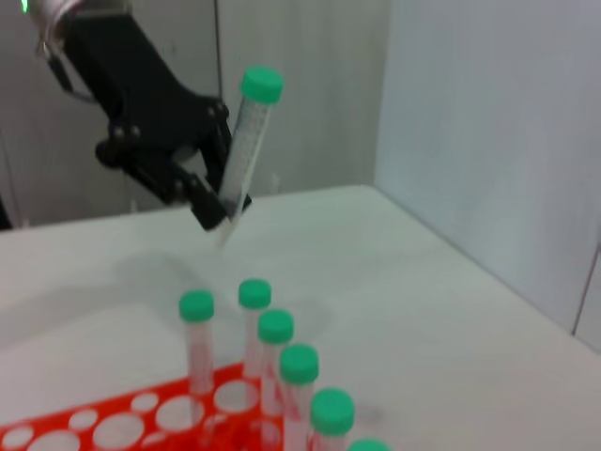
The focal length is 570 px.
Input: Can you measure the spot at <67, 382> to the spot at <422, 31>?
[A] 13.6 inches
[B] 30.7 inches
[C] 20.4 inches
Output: C
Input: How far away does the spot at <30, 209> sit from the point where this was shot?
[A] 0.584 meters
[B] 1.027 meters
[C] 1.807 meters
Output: C
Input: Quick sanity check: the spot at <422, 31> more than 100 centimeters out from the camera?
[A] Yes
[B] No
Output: B
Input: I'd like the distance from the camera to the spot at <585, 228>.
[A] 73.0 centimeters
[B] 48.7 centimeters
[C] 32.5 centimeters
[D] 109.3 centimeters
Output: B
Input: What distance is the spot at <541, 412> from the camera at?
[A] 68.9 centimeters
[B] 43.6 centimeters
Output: B
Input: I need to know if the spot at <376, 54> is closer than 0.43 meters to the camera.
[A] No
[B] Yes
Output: A
